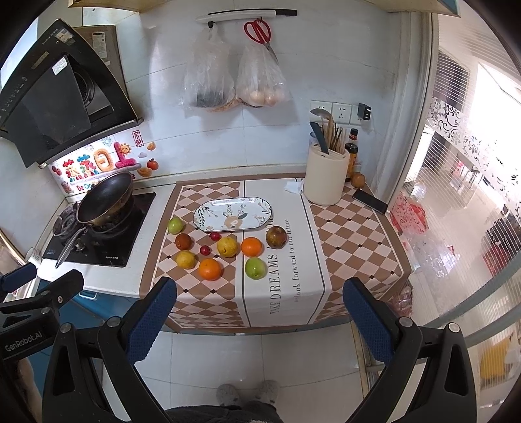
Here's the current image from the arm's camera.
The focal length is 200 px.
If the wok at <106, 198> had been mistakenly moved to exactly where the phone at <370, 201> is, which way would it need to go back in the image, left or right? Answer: left
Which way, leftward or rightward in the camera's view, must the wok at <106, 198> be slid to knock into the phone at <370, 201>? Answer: rightward
